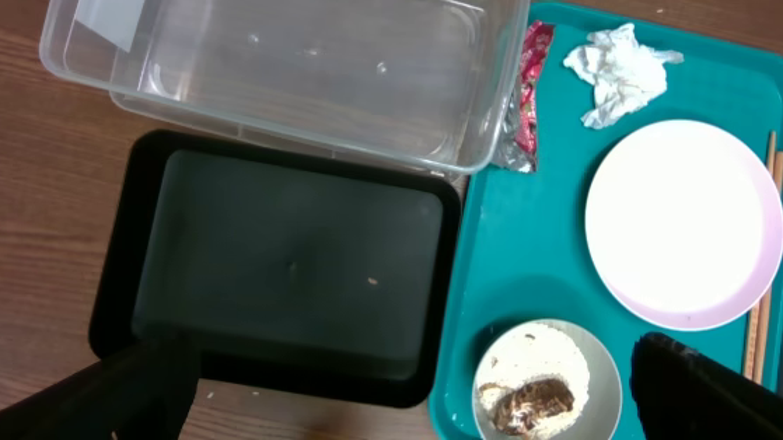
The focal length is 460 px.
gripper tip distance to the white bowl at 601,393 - 35.2 centimetres
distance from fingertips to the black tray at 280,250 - 32.5 centimetres
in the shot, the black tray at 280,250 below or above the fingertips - above
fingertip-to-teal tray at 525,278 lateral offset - 9.8 centimetres right
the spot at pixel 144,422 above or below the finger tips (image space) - below
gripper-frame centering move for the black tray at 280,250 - 11.9 centimetres left, then 15.0 centimetres down
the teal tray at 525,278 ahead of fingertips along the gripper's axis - 26.3 centimetres
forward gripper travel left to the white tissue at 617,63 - 34.0 centimetres
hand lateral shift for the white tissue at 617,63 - 17.7 centimetres right
